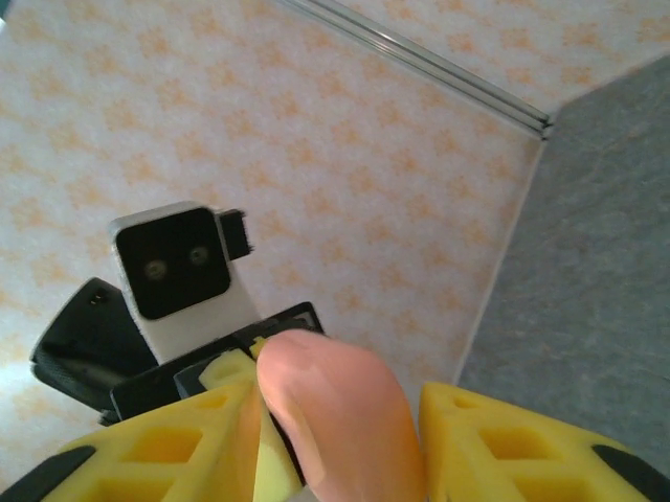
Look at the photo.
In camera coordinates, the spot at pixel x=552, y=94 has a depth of 745 millimeters.
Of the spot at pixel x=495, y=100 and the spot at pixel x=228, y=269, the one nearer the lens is the spot at pixel x=228, y=269.
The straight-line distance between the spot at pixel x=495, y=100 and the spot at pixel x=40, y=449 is 1026 millimeters.
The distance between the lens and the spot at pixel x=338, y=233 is 766 millimeters.
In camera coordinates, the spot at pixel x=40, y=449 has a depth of 675 millimeters.
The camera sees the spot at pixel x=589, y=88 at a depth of 685 millimeters.
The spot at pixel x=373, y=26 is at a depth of 753 millimeters.
